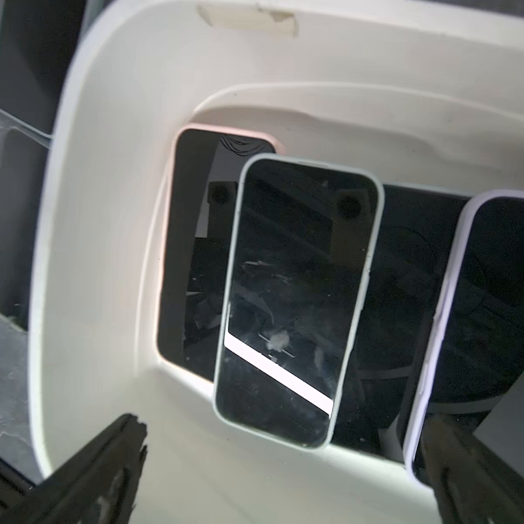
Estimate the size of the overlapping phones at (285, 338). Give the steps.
Physical size ~ 14.6 cm
Opposite edges: (269, 437), (316, 163)
Apparent size = sqrt((316 - 269)**2 + (437 - 163)**2) = 278 px
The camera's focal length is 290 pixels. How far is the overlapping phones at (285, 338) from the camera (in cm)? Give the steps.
Depth = focal length * physical size / apparent size = 290 * 14.6 / 278 = 15.2 cm
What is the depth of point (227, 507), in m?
0.204
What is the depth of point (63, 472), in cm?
6.8
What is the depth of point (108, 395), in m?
0.211
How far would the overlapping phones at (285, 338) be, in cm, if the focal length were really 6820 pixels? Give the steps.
Depth = focal length * physical size / apparent size = 6820 * 14.6 / 278 = 358.2 cm
